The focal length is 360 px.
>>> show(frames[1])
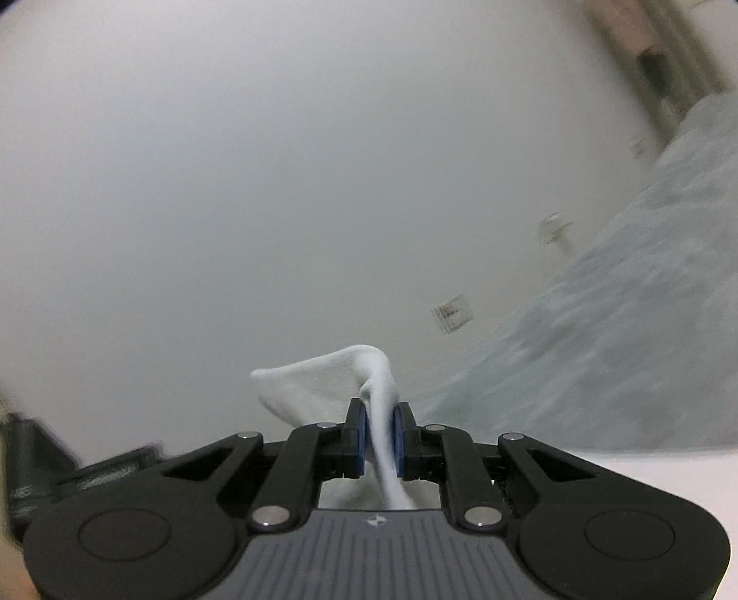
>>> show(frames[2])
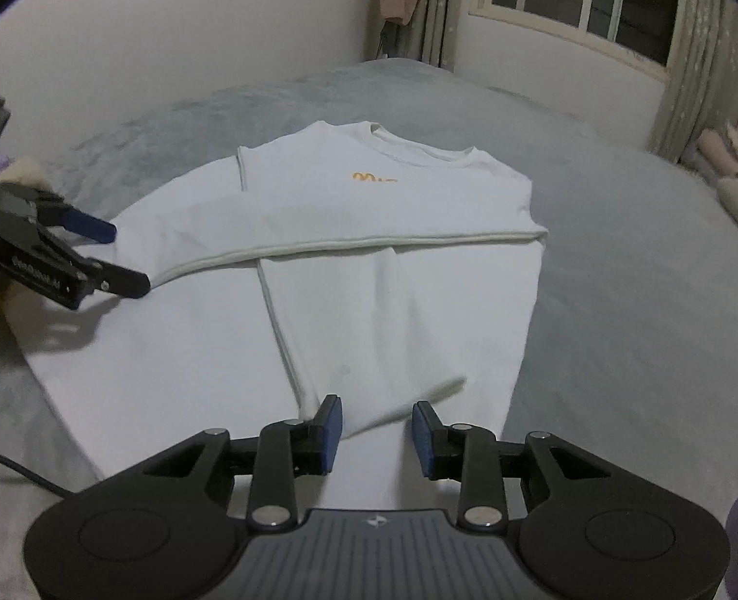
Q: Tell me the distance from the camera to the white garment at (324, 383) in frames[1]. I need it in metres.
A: 0.162 metres
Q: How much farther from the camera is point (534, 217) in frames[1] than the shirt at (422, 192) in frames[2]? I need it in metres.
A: 0.874 metres
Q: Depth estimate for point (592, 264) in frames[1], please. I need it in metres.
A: 0.390 metres
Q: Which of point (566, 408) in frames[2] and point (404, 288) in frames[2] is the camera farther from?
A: point (404, 288) in frames[2]
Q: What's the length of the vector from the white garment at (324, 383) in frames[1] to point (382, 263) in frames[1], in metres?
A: 0.906 metres
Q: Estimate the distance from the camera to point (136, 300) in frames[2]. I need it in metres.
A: 0.203 metres
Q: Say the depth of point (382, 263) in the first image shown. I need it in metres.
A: 1.054 metres
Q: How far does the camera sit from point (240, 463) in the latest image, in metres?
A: 0.084 metres
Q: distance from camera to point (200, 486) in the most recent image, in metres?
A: 0.060 metres
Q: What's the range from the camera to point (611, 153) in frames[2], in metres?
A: 0.724 metres
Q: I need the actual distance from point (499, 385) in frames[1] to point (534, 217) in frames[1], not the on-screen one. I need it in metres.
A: 1.087 metres
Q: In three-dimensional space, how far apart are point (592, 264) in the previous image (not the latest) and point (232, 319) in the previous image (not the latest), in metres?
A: 0.851 metres
